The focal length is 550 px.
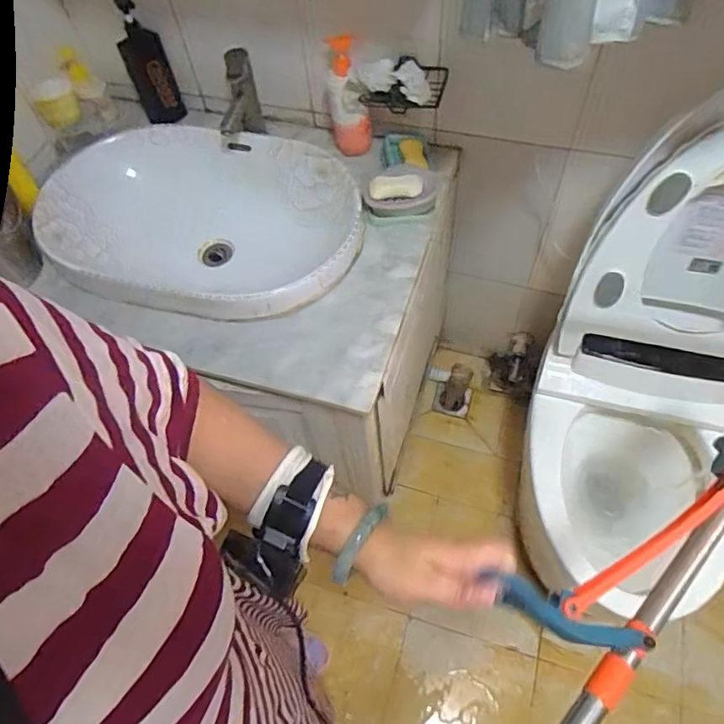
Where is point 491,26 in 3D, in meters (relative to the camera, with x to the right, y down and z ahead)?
(0.144, -0.375, 0.616)

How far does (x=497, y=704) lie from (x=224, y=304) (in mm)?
1056

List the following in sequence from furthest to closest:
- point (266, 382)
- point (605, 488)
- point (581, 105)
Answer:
1. point (605, 488)
2. point (581, 105)
3. point (266, 382)

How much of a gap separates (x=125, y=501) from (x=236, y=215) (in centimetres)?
86.5

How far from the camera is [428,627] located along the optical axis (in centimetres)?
132.9

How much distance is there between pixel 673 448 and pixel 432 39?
907 mm

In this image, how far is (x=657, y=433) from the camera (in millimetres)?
1156

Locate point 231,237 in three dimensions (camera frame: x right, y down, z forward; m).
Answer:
(-0.255, -0.244, 1.082)

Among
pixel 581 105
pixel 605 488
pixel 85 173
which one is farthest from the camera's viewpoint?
pixel 605 488

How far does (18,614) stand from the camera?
0.243m

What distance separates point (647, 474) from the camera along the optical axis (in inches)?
45.06

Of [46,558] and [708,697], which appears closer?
[46,558]

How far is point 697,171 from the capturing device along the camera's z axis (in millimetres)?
814

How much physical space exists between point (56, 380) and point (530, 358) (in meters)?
1.414

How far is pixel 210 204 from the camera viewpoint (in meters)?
1.087

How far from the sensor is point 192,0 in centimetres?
98.0

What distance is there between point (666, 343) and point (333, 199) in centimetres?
66.3

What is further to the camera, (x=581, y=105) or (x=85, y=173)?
(x=85, y=173)

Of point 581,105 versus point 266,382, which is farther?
point 581,105

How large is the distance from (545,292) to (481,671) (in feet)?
2.938

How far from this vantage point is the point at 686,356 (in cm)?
101.4

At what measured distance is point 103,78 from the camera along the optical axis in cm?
116.2

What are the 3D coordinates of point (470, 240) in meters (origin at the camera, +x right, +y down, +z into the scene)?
(0.251, -0.282, 1.279)
